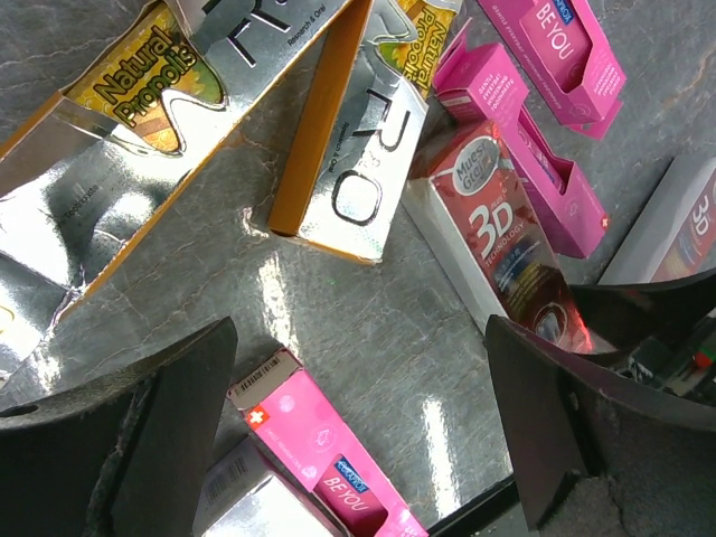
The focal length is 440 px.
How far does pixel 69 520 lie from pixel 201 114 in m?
0.142

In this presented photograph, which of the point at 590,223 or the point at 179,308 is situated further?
the point at 590,223

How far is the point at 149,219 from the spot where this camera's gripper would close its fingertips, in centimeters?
9.1

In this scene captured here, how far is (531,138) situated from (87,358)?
289 millimetres

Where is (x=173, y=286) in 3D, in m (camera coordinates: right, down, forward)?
(-0.092, 0.008, 0.211)

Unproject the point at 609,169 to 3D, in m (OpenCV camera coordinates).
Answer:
(0.204, -0.084, 0.362)

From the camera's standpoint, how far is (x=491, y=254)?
0.260 metres

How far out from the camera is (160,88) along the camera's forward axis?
15.9cm

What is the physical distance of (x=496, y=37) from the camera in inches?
11.07

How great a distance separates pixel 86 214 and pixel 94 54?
0.076 metres

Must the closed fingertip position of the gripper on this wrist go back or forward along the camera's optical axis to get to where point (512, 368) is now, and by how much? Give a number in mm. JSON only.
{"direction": "back", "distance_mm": 29}

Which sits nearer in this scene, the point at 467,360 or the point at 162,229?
the point at 162,229

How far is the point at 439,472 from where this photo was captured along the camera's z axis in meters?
0.324

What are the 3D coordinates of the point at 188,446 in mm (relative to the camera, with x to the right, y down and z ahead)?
(-44, 44, 108)

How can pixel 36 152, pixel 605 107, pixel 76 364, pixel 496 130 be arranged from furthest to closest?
pixel 605 107 > pixel 496 130 > pixel 76 364 > pixel 36 152

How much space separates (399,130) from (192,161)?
0.096 metres

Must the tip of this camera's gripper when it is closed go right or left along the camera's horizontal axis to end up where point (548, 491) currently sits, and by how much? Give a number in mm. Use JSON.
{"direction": "right", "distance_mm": 44}

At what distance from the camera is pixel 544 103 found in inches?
12.31

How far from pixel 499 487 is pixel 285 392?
0.818 feet

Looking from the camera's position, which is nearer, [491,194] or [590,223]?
[491,194]

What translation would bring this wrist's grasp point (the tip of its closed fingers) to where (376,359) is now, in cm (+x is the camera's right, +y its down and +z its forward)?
(0.9, 3.8, 12.9)

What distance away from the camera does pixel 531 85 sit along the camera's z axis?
0.304 meters

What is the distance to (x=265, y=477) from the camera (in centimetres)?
21.2

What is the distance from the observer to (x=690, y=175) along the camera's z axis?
0.380 m

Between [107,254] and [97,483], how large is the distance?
0.112 meters

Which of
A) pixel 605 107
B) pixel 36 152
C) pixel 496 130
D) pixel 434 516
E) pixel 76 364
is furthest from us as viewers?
pixel 434 516

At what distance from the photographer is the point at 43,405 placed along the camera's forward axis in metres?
0.077
